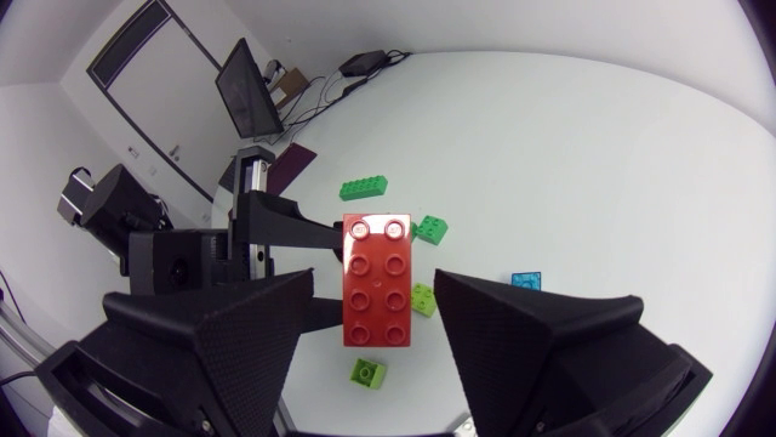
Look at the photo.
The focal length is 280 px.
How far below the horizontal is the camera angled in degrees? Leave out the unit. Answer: 42
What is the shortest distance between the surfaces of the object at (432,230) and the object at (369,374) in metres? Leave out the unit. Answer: 0.168
